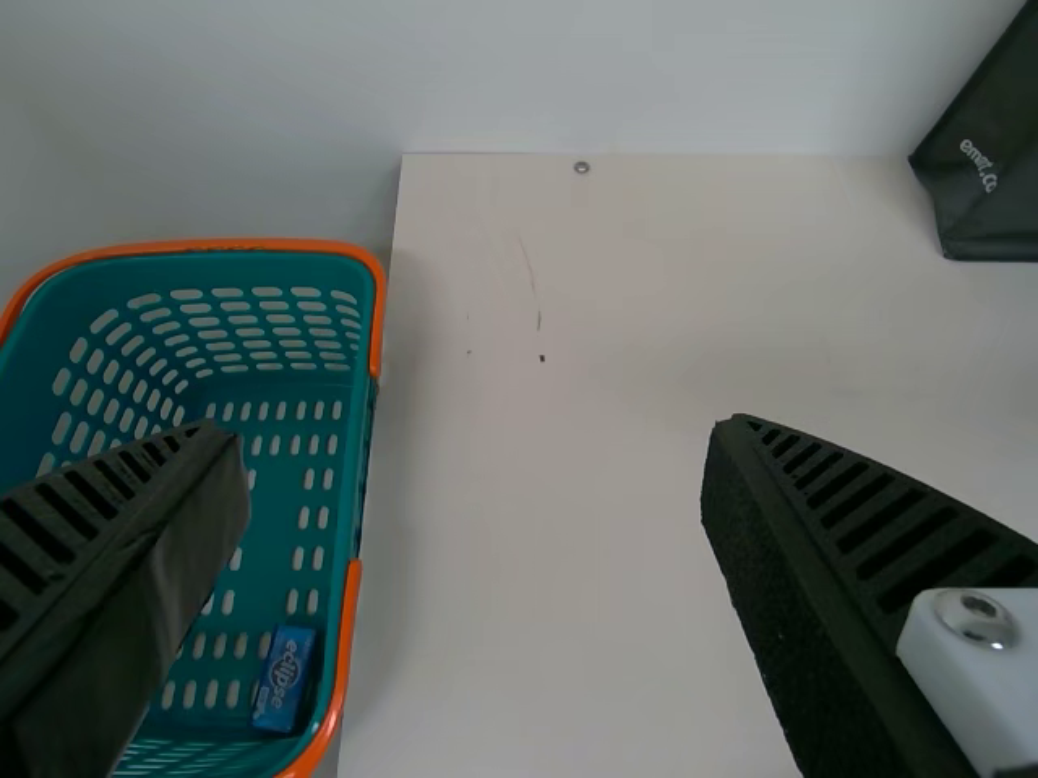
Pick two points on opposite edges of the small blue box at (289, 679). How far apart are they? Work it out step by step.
True size ≈ 3.7 cm
Edges: (263, 673), (306, 684)
Size in the image = √((306 - 263)² + (684 - 673)²) = 44 px
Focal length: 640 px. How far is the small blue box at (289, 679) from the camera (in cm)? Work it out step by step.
Depth = focal length × true size / size in the image = 640 × 3.7 / 44 = 53.8 cm
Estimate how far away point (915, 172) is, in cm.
59.3
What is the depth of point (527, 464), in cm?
46.1
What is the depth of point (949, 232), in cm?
53.6
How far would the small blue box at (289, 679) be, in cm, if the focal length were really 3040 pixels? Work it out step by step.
Depth = focal length × true size / size in the image = 3040 × 3.7 / 44 = 255.6 cm
